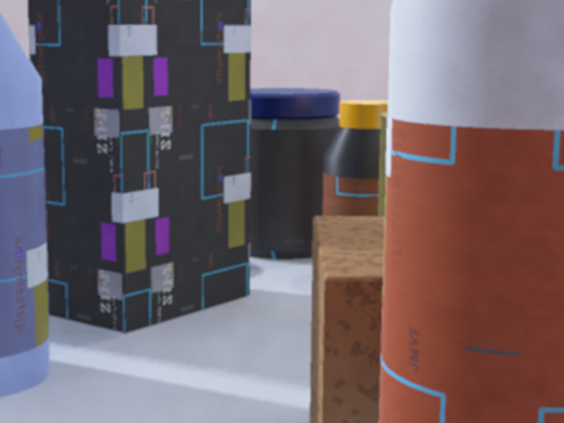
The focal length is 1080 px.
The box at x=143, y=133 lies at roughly 474 mm from the camera.
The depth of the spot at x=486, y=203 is 210 mm.
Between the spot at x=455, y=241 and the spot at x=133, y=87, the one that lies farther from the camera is the spot at x=133, y=87.
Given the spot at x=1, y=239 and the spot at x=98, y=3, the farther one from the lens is the spot at x=98, y=3.
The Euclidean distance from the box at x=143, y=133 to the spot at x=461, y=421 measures 284 mm.
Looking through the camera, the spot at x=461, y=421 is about 219 mm away.
